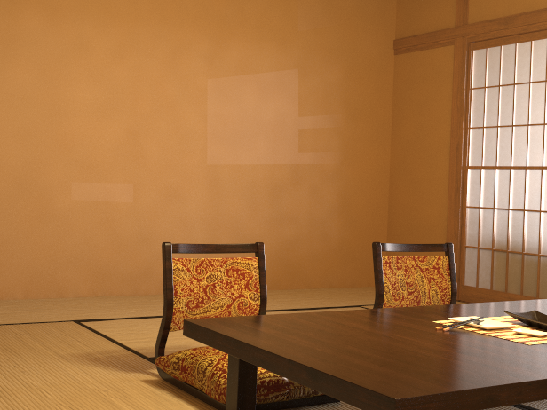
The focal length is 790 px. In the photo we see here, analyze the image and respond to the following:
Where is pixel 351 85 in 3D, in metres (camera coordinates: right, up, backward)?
(0.63, 0.97, -6.37)

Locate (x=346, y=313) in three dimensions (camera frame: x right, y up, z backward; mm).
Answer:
(257, -381, -2796)

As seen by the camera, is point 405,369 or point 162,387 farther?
point 162,387

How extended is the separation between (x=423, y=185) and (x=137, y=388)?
3.79 meters

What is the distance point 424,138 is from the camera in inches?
247

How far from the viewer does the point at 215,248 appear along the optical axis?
3343mm

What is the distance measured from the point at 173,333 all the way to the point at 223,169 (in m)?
1.86

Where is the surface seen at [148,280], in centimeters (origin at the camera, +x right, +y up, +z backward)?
(-87, -53, -547)

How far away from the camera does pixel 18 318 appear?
434 centimetres

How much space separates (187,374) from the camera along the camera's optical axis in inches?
115

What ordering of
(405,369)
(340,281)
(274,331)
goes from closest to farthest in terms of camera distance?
1. (405,369)
2. (274,331)
3. (340,281)

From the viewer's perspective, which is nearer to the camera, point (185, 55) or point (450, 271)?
point (450, 271)

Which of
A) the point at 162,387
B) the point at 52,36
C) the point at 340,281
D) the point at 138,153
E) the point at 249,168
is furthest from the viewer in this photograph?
the point at 340,281

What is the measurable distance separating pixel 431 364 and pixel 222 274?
144 centimetres

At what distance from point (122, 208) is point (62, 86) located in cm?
91

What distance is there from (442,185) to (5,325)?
3.45 metres

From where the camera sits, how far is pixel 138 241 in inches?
213

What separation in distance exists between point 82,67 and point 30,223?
107 cm

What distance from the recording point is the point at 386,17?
654 centimetres

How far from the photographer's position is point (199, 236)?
5669 millimetres

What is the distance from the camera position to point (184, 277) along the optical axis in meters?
3.23

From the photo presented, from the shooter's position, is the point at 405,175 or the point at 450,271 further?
the point at 405,175

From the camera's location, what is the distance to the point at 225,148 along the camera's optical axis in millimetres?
5756
